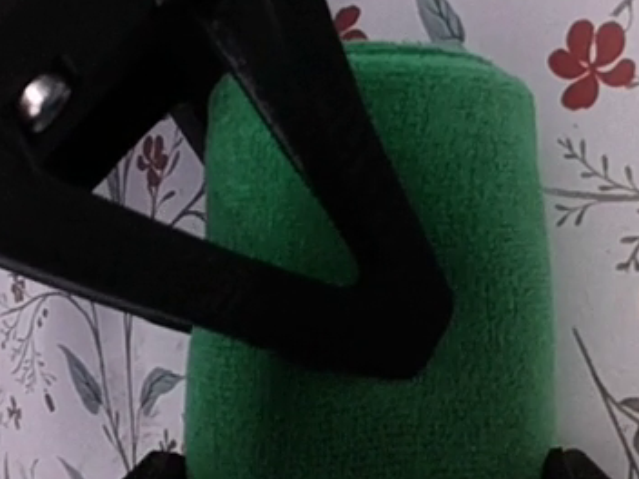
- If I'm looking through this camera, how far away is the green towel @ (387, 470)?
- 9.0 cm
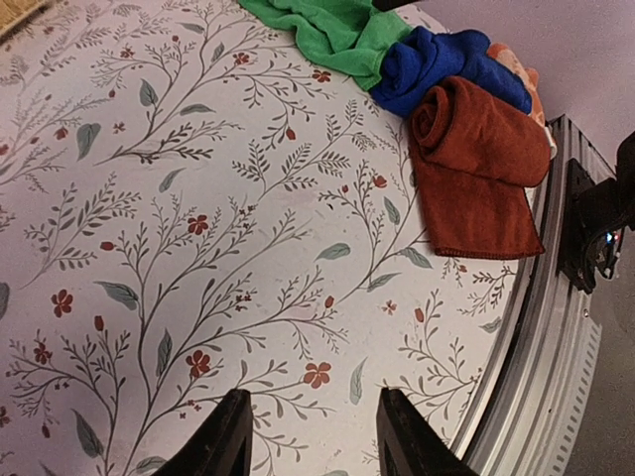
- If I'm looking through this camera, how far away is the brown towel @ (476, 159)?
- 27.4 cm
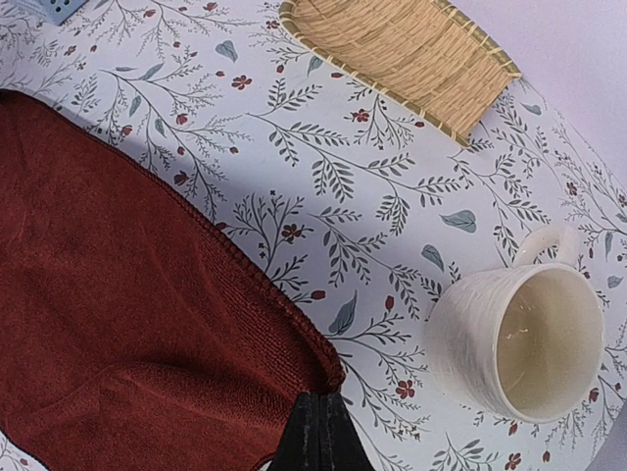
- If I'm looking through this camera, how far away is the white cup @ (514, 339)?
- 21.1 cm
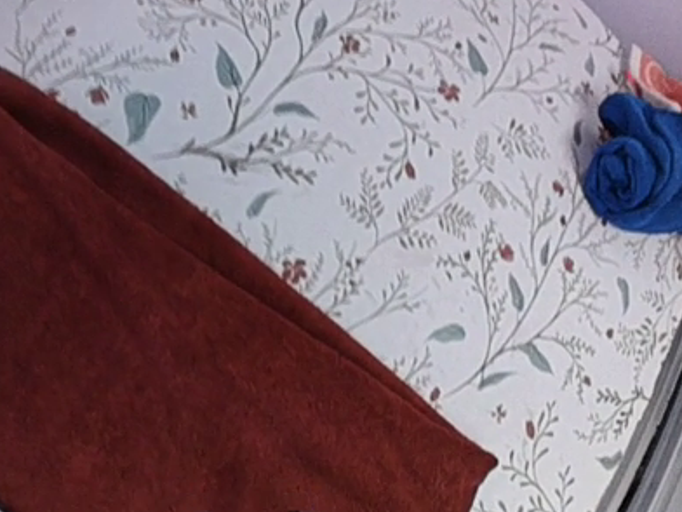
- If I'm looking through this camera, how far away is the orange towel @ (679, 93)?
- 48.0 cm
